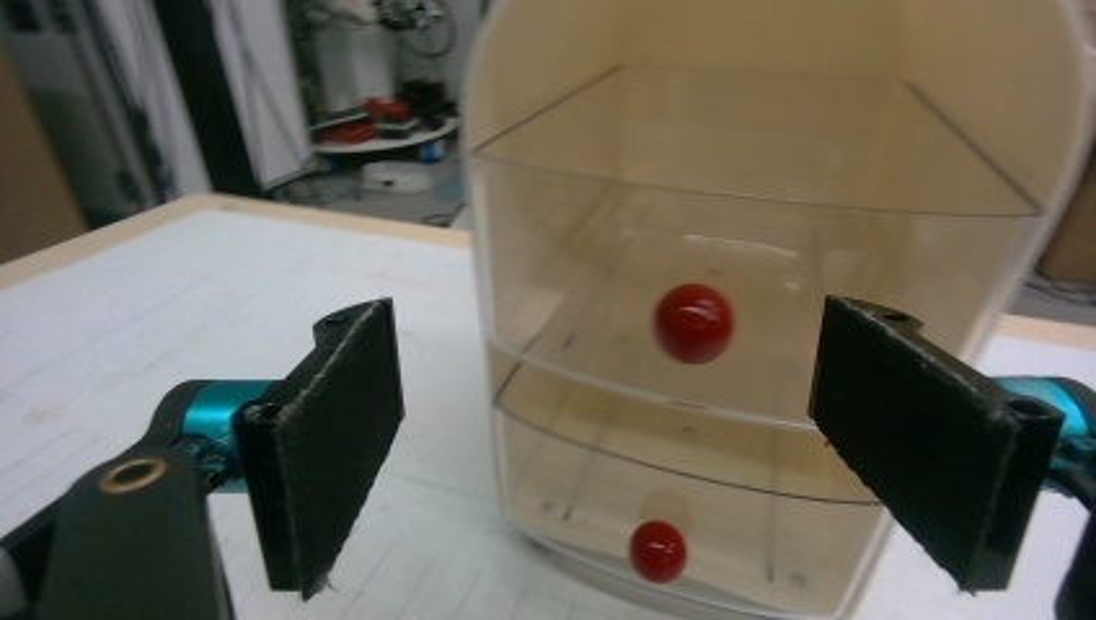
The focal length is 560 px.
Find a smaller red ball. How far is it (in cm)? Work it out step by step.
Location: (655, 548)
Endpoints: (657, 523), (657, 582)
Span in the image = 582 - 523 = 59 px
Real span ≈ 1.6 cm
Distance from the camera = focal length · real span / span in the image = 560 · 1.6 / 59 = 15.2 cm
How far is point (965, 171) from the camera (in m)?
0.15
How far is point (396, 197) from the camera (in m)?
2.22
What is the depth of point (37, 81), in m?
1.64
